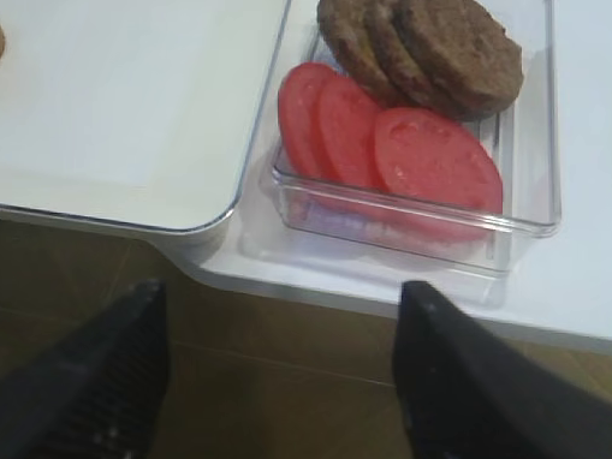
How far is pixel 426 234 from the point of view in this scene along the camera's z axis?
29.6cm

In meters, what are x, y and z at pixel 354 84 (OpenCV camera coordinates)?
(0.027, -0.081, 0.325)

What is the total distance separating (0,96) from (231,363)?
2.846ft

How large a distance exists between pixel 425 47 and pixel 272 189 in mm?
114

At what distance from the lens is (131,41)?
392 mm

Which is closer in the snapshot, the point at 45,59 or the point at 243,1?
the point at 45,59

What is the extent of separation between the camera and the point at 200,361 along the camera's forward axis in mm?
1152

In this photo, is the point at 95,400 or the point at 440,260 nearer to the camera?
the point at 95,400

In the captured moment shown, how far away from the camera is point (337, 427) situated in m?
1.10

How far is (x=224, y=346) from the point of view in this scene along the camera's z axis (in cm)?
117.0

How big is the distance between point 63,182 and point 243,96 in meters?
0.12

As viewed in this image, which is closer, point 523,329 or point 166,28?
point 523,329

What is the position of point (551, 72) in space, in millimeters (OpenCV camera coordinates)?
(133, -85, 322)

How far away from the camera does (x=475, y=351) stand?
90 millimetres

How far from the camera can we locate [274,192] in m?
0.33

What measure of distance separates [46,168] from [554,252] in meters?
0.28

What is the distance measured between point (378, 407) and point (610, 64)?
0.84 m

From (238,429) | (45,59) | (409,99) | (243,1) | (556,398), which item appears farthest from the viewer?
(238,429)

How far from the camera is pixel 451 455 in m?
0.09

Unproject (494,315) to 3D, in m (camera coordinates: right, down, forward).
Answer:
(0.093, 0.042, 0.296)

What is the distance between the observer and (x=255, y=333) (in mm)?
1186

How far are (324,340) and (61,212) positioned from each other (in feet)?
3.07

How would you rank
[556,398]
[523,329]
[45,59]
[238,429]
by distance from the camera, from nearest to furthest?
[556,398]
[523,329]
[45,59]
[238,429]
